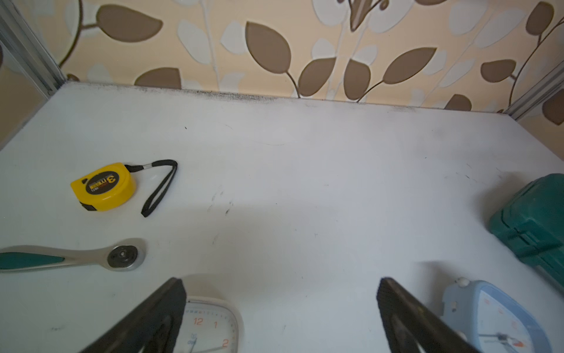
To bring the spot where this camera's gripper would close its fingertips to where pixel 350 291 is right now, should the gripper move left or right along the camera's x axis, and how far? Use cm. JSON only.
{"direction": "right", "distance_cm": 8.3}

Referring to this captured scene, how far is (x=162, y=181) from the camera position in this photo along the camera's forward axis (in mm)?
279

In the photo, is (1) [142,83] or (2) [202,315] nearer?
(2) [202,315]

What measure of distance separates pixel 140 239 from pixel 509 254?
52.4 cm

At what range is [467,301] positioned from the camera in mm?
216

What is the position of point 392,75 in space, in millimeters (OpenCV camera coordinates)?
(272, -230, 480)

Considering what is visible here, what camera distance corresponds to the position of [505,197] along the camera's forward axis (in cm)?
36.9

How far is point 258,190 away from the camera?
30.2cm

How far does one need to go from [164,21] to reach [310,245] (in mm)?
436

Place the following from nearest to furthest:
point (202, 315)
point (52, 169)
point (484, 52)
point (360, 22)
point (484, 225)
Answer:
point (202, 315) → point (52, 169) → point (484, 225) → point (360, 22) → point (484, 52)

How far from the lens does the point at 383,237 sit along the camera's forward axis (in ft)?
0.93

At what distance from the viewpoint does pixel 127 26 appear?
0.35 m

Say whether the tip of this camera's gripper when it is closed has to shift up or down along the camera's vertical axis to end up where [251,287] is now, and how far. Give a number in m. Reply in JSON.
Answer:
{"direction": "down", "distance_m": 0.069}

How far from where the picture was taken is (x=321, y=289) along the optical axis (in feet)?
0.77

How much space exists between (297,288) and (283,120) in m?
0.29

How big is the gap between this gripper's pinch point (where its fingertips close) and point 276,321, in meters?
0.15

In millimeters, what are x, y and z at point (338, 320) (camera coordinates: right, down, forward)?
(64, 150, 219)

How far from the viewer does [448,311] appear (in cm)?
22.8

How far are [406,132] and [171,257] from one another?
50.1 cm

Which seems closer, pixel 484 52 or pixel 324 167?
pixel 324 167

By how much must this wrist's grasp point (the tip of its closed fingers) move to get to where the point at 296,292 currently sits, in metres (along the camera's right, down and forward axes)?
(0.018, 0.076, 0.134)

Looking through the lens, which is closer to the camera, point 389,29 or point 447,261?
point 447,261

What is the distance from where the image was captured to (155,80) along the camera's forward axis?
424mm

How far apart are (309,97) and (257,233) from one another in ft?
1.19

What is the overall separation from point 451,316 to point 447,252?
92mm

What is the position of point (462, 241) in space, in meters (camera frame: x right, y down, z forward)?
(0.277, 0.092, 0.300)

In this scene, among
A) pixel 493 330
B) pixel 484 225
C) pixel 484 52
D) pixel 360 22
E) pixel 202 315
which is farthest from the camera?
pixel 484 52
